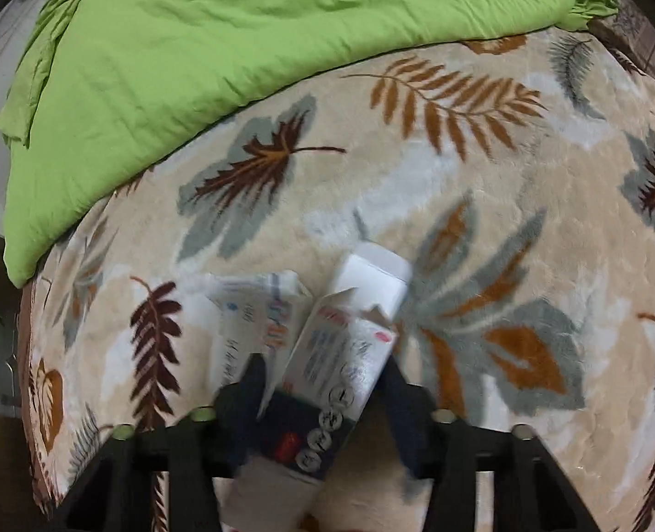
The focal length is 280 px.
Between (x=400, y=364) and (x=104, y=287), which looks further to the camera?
(x=104, y=287)

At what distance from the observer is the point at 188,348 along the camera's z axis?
0.169m

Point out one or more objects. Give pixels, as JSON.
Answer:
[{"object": "green duvet", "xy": [234, 43]}]

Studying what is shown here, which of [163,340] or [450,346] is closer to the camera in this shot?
[450,346]

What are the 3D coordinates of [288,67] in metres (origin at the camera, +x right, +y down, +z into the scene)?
(-0.036, -0.197, 0.226)

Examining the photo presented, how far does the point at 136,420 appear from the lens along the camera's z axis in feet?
0.515

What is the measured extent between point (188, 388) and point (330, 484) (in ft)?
0.361

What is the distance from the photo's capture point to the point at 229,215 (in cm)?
20.1

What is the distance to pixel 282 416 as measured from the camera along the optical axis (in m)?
0.093

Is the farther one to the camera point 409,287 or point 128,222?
point 128,222

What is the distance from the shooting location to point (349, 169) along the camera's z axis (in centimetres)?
18.0

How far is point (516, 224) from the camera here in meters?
0.131

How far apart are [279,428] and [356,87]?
25.5 cm

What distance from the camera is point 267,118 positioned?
23.5cm

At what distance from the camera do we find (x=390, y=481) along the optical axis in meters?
0.106

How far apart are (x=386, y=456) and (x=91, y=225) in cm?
40.7

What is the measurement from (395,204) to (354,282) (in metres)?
0.058

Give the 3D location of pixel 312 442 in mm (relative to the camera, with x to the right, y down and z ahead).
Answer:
(-6, 67, 92)
